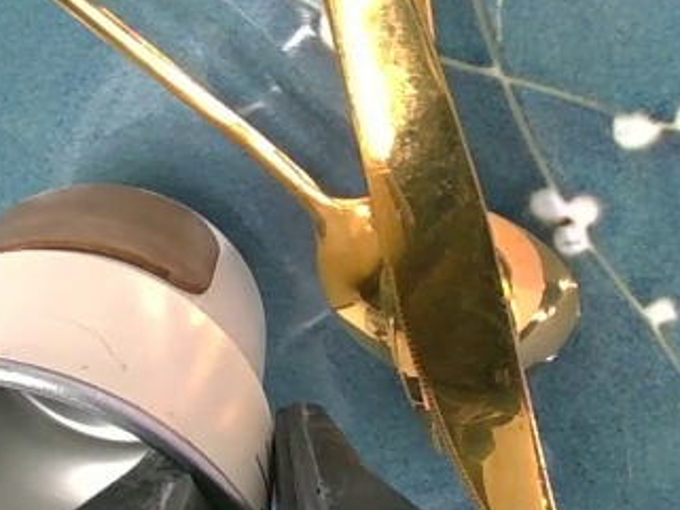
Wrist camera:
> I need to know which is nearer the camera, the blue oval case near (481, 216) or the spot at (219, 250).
There isn't a blue oval case in this view.
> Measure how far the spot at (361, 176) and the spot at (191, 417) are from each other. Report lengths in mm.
approx. 75mm
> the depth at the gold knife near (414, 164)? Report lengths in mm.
approx. 133mm
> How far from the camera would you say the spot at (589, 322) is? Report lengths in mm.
approx. 165mm
